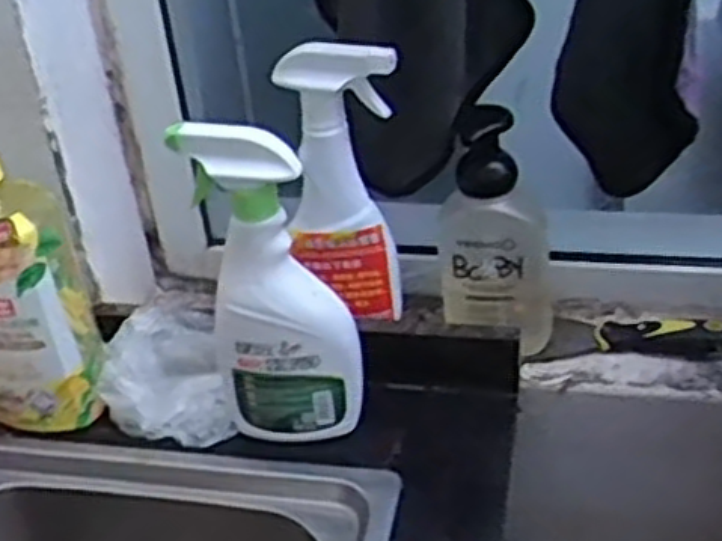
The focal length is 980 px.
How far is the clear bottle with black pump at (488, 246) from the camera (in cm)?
77.6
